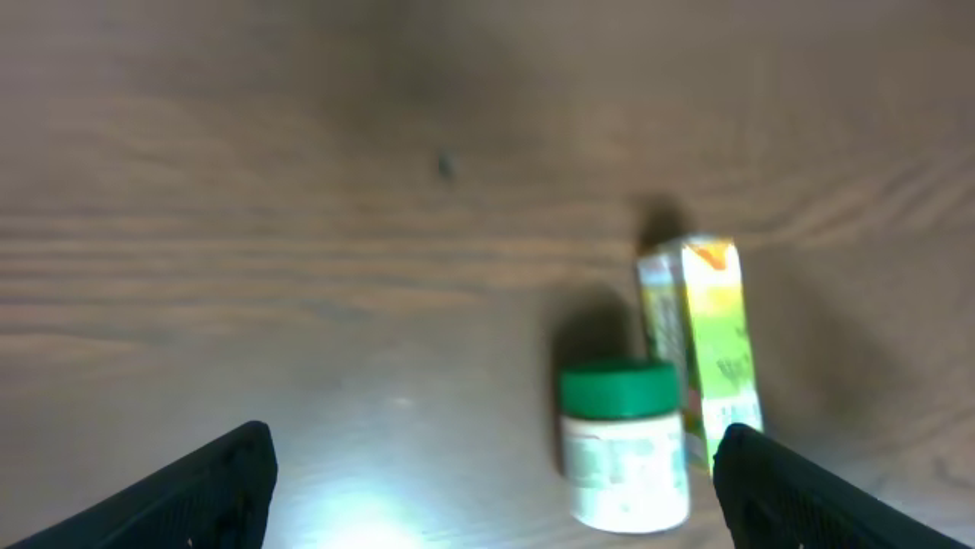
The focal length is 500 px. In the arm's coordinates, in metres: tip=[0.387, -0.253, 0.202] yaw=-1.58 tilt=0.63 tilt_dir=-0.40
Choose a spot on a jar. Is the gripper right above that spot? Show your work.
Jar: pixel (620, 391)
Where the gripper would land: (396, 371)
Gap right in the picture: about 0.112 m
Gap up in the picture: about -0.007 m
Picture right, in the arm's axes = (cos(yaw), sin(yaw)) = (cos(-1.58), sin(-1.58)) = (-0.009, -1.000)
Picture up, in the arm's axes = (-sin(yaw), cos(yaw)) = (1.000, -0.009)
Move = gap right * picture right + gap up * picture up = 0.112 * (-0.009, -1.000) + (-0.007) * (1.000, -0.009) = (-0.008, -0.112) m
Target = tip + move = (0.387, -0.253) + (-0.008, -0.112) = (0.379, -0.365) m
Length of the move = sqrt((-0.008)^2 + (-0.112)^2) = 0.112 m
Lined up (within 0.02 m)? 0.112 >= 0.02, so no
